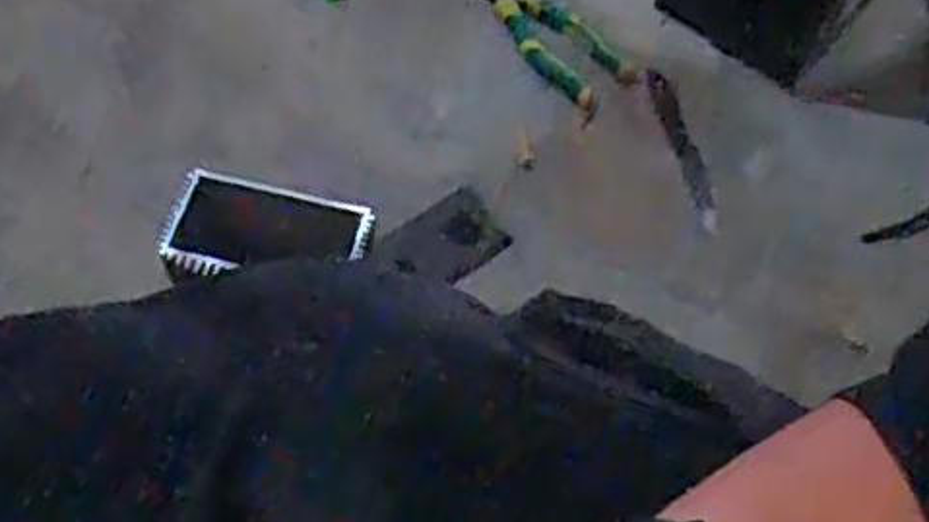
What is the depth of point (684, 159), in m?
0.969
